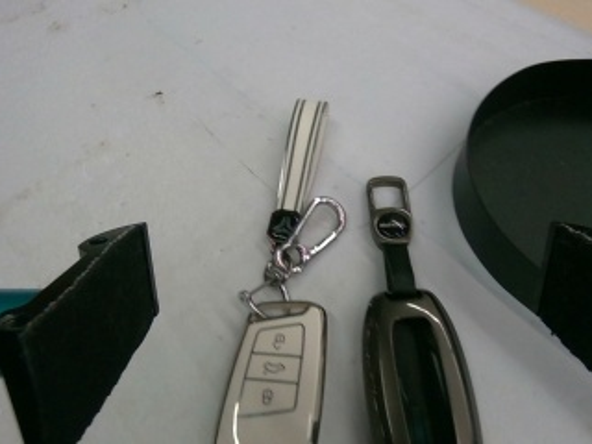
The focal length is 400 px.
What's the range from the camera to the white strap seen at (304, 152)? The camera is 0.221 m from the white strap seen at (304, 152).
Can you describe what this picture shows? Two key fobs, one cream with a striped strap and one dark grey, lie on a white surface beside a black tray with a curved rim, between the dark jaws of a gripper.
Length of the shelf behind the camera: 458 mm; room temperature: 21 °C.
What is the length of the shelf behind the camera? 458 mm
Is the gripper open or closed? The gripper is open, with its two jaws wide apart.
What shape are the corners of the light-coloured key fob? Rounded
